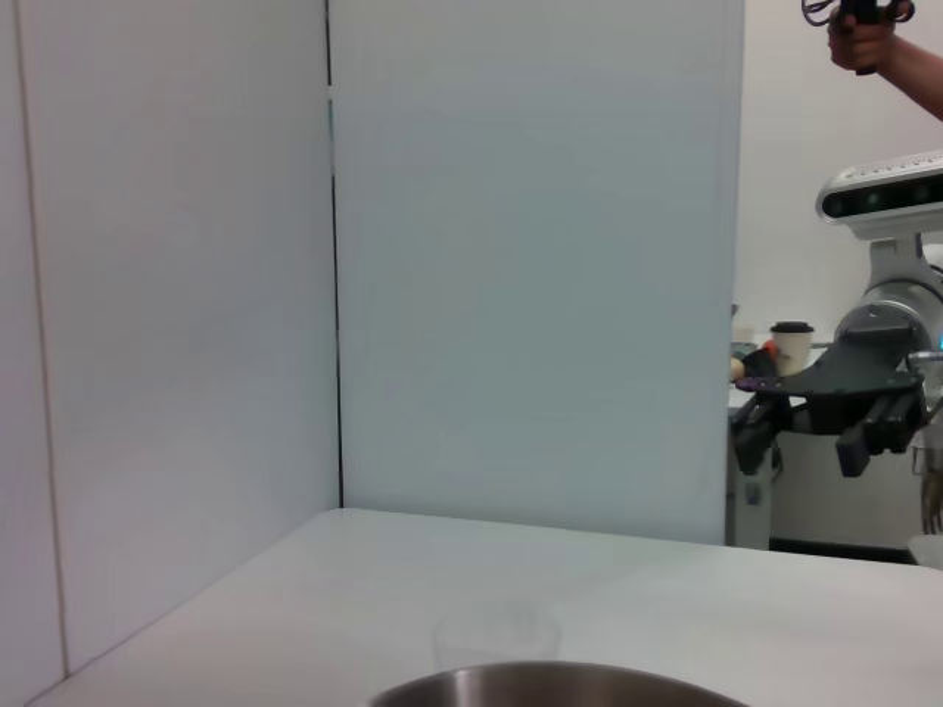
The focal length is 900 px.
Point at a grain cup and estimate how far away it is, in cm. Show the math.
Pixel: (497, 637)
Edge pixels: (433, 639), (559, 626)
Size in pixels = √((559 - 433)² + (639 - 626)²) = 127 px
Actual size ≈ 9.5 cm
Distance = focal length · actual size / size in pixels = 900 · 9.5 / 127 = 67.3 cm
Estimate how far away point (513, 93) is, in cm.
87.3
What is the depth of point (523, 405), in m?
0.918
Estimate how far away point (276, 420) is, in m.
0.853
